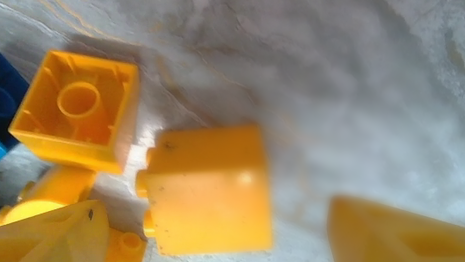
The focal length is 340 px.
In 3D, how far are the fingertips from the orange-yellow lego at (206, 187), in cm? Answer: approx. 1.2 centimetres
